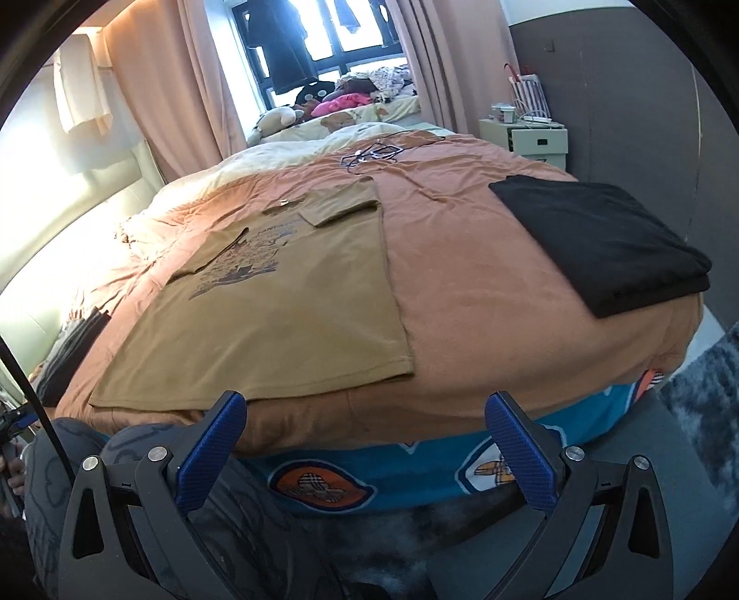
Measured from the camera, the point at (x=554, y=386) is 22.9 cm away.
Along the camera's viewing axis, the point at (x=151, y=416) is 27.1 cm out.
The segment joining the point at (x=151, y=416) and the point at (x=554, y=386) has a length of 45.5 cm.
